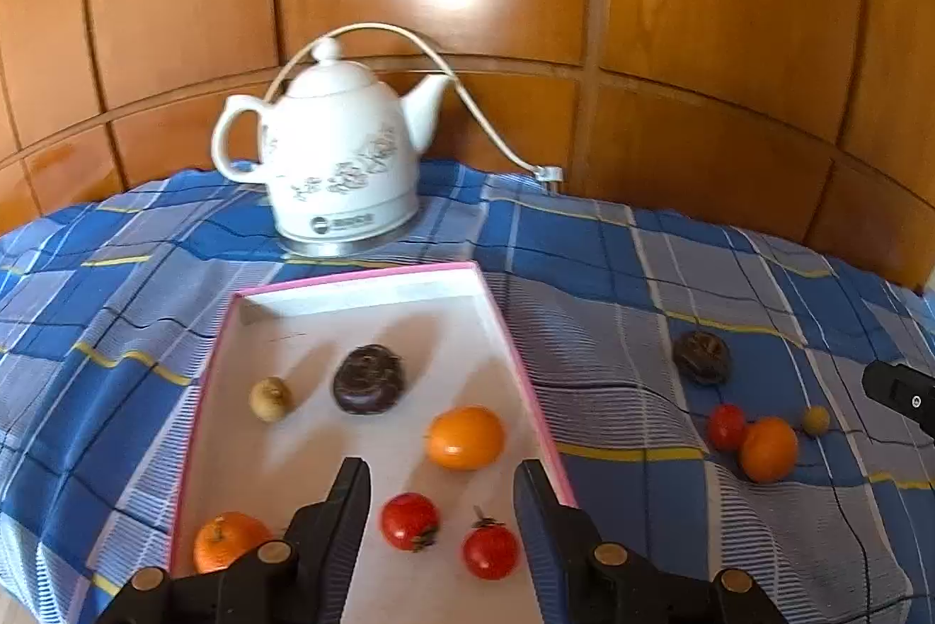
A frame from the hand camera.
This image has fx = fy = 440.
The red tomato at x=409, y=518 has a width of 27 mm.
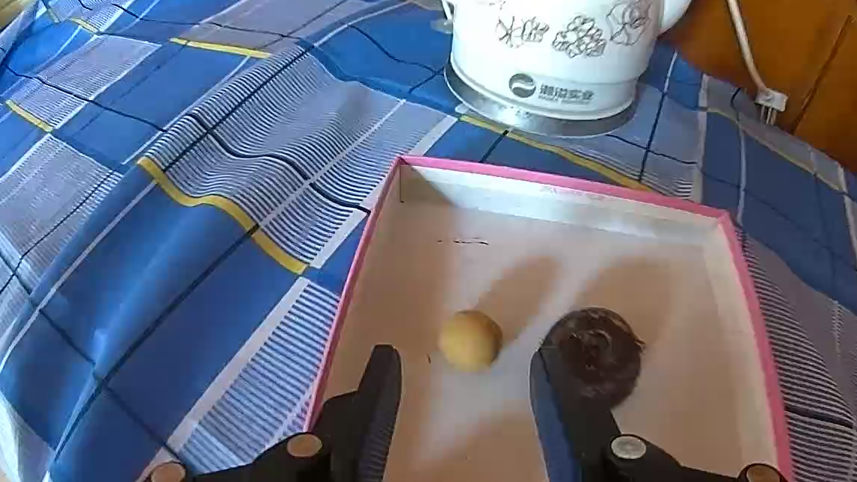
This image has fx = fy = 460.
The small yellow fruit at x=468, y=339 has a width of 26 mm.
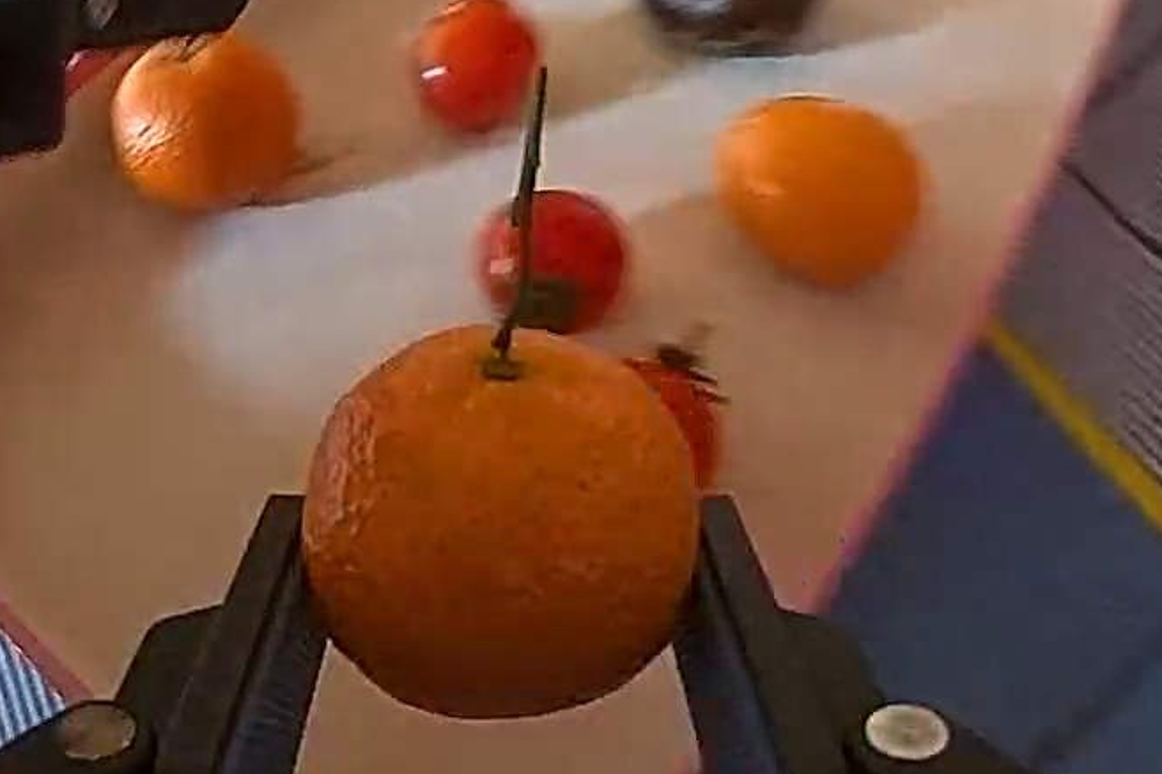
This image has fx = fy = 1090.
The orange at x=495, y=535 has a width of 38 mm.
